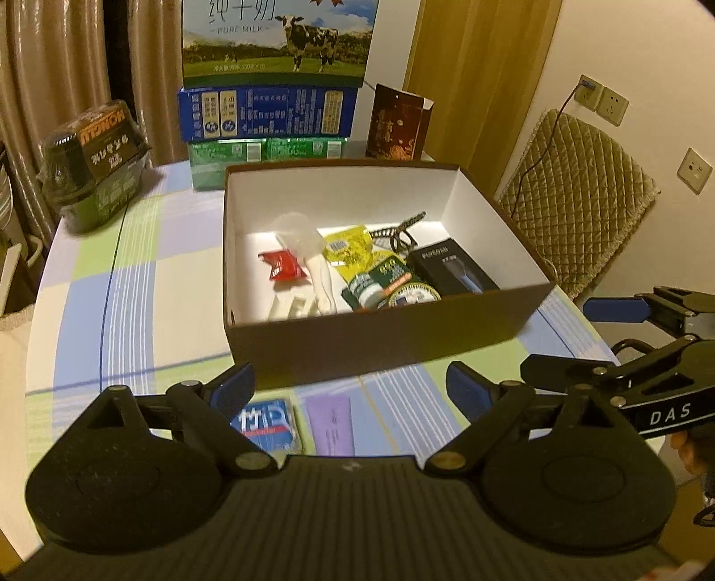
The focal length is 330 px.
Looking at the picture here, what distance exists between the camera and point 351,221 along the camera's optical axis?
500mm

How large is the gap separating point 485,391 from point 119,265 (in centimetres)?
48.4

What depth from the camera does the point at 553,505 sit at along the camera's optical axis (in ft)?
0.14

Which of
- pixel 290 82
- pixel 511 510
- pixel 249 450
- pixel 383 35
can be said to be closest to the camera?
pixel 511 510

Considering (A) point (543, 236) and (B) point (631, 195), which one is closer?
(B) point (631, 195)

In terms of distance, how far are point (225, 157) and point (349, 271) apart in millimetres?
280

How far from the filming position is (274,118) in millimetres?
460

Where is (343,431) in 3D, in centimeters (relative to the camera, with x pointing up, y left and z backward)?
(-14.2, 0.8, -30.6)

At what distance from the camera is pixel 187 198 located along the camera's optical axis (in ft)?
1.68

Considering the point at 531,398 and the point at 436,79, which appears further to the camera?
the point at 436,79

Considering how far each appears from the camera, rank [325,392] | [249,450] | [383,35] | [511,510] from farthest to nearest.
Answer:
[383,35], [325,392], [249,450], [511,510]

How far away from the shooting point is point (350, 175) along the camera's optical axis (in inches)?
17.27

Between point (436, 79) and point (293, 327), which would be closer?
point (293, 327)

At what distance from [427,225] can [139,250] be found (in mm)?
457

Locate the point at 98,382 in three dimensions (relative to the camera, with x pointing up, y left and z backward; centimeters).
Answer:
(-10.9, 28.4, -28.3)

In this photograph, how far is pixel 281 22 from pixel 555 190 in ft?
2.77

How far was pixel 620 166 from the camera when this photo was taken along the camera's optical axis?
2.011 feet

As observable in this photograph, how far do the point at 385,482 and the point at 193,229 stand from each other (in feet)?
1.62

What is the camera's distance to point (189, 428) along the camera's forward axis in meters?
0.07

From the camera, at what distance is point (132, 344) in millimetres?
325

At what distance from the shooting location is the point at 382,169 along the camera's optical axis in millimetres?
441

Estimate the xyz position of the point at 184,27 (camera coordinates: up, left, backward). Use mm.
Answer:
(351, 228, -307)

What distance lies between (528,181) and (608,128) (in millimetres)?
324
